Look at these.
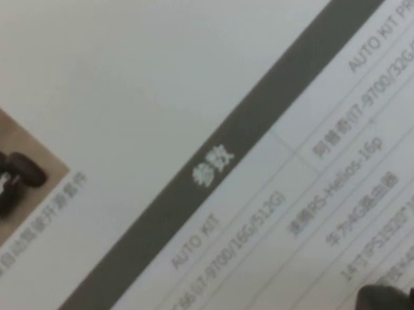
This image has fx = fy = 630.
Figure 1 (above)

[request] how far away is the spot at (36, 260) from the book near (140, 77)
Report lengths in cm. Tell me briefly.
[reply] That's roughly 3.9 cm.
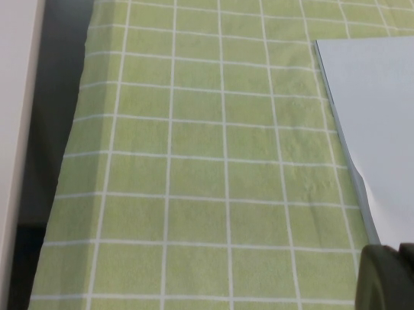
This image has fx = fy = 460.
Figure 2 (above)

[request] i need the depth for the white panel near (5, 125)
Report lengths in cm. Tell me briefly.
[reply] Looks like 40.3 cm.
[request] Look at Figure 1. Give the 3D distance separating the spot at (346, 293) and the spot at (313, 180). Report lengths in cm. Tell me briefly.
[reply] Looks like 2.2 cm.
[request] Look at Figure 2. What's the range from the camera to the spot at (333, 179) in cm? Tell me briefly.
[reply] Somewhere near 39.8 cm.
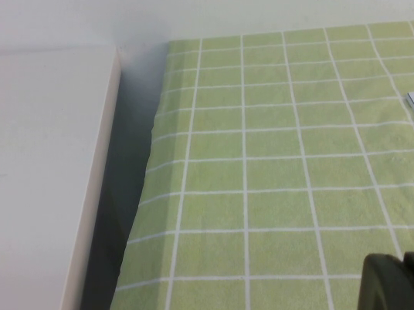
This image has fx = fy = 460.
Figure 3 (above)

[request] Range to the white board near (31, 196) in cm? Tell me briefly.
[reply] 39.1 cm.
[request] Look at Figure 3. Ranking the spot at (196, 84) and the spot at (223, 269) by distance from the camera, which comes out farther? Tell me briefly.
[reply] The spot at (196, 84) is further away.
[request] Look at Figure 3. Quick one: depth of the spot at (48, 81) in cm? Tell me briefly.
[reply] It's about 54.9 cm away.
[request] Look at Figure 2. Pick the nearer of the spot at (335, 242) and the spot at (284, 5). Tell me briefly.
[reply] Closer: the spot at (335, 242)
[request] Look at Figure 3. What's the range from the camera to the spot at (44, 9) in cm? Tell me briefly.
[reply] Looks like 57.3 cm.
